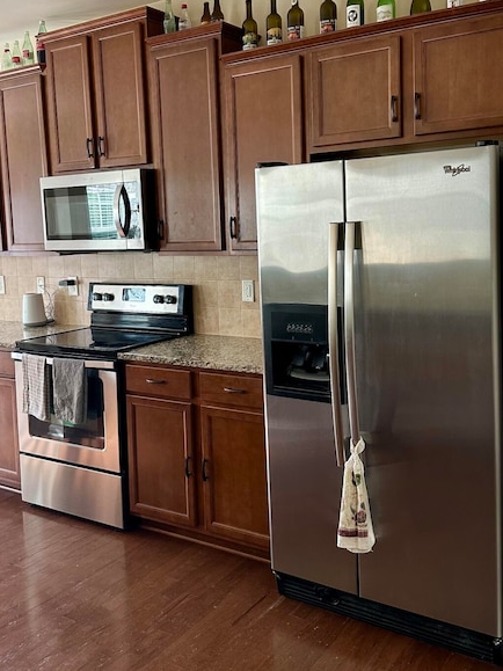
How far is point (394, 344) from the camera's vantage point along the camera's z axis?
89.5 inches

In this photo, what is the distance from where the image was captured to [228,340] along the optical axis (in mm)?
3425

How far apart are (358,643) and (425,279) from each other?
134cm

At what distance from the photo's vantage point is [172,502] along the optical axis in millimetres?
3148

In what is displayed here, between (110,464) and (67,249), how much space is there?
127 cm

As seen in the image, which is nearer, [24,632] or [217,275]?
[24,632]

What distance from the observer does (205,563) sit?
3.03 meters

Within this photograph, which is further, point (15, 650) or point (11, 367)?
point (11, 367)

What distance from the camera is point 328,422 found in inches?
97.3

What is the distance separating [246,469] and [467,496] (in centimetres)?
101

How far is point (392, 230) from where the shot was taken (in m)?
2.20

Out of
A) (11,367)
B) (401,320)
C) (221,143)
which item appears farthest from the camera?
(11,367)

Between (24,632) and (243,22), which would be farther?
(243,22)

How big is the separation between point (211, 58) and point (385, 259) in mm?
1474

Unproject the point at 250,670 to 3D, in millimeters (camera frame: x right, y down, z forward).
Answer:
(-3, 1132, 2310)

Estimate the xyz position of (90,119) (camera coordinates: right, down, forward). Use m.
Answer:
(-0.89, -1.19, 3.46)

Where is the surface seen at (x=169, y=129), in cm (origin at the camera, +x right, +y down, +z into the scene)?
(-42, -105, 320)

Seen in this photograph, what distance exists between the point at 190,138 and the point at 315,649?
7.49ft

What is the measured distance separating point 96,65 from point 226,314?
60.0 inches

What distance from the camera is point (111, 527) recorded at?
3387 millimetres

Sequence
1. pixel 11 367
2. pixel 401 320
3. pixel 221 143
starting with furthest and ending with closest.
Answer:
1. pixel 11 367
2. pixel 221 143
3. pixel 401 320

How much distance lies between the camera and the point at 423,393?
2.24 meters

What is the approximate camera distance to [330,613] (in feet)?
8.62
